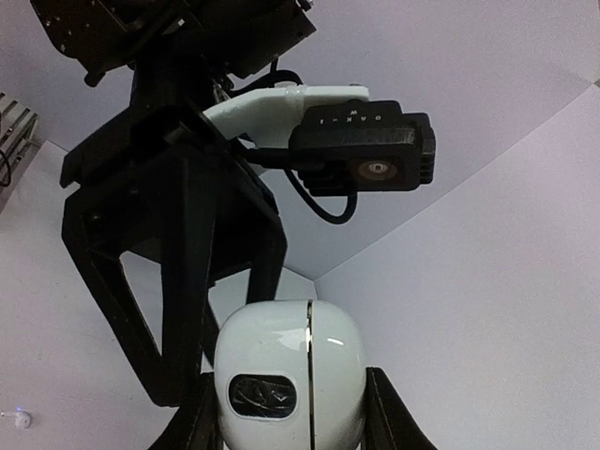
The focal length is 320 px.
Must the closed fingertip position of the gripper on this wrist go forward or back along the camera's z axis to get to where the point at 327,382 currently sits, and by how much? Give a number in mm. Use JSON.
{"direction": "back", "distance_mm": 17}

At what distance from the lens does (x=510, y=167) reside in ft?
1.974

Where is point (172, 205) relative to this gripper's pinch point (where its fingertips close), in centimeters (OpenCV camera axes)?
(-3.6, -5.8, 0.0)

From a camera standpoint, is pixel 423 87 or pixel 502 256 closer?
pixel 423 87

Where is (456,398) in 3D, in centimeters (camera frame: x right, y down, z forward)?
(30.8, 32.8, 49.7)

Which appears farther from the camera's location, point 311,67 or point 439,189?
point 439,189

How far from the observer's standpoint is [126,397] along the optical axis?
32.3cm

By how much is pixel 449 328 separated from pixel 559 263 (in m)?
0.255

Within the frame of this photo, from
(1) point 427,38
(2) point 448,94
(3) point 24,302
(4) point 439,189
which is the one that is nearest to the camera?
(3) point 24,302

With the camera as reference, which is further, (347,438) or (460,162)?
(460,162)

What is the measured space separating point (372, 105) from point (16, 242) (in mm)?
437

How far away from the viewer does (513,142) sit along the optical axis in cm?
60.6

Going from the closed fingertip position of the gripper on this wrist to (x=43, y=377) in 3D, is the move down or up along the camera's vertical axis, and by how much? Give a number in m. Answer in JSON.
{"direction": "down", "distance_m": 0.116}

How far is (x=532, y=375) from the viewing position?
1.367 ft

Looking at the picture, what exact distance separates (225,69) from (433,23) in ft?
1.368

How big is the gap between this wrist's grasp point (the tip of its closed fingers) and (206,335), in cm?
6.1

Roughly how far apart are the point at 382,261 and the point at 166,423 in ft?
1.916

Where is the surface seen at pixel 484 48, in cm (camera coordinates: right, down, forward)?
(33.2, -30.9, 43.5)

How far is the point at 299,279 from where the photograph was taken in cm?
81.0

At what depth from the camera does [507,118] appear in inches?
21.83

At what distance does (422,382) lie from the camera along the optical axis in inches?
22.07

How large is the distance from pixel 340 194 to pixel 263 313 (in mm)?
77

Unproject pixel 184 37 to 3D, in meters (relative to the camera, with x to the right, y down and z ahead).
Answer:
(-0.057, -0.098, 0.143)

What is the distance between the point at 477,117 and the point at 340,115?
22.95 inches

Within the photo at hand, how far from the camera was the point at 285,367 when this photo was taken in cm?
7.8

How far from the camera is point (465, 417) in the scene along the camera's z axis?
467 mm

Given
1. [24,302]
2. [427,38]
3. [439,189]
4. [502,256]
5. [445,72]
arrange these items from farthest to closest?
[439,189], [502,256], [445,72], [427,38], [24,302]
